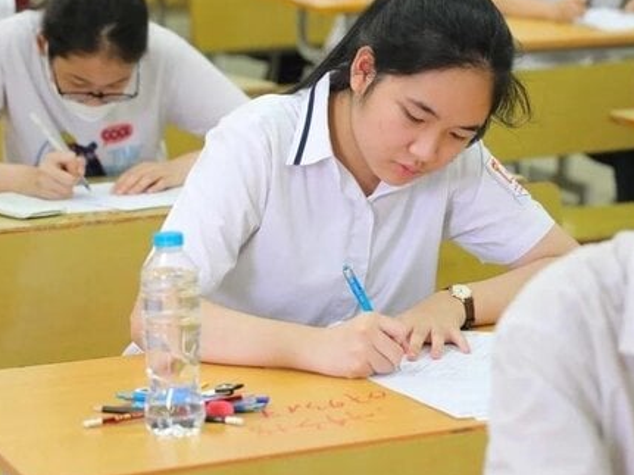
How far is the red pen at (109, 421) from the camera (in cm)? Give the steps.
Edges: (82, 424), (143, 413)
Physical size across the view ~ 6.9 cm
Size in the image = sqrt((143 - 82)**2 + (424 - 413)**2) = 62 px
Focal length ~ 1720 px
Distance = focal length * physical size / size in the image = 1720 * 6.9 / 62 = 191.4 cm
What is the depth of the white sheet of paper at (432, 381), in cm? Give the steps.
Edges: (370, 379), (491, 378)
Physical size across the view ~ 14.5 cm
Size in the image = sqrt((491 - 370)**2 + (379 - 378)**2) = 121 px
Distance = focal length * physical size / size in the image = 1720 * 14.5 / 121 = 206.1 cm
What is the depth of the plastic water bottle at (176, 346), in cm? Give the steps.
Edges: (167, 230), (174, 436)
Physical size across the view ~ 24.4 cm
Size in the image = sqrt((174 - 167)**2 + (436 - 230)**2) = 206 px
Distance = focal length * physical size / size in the image = 1720 * 24.4 / 206 = 203.7 cm
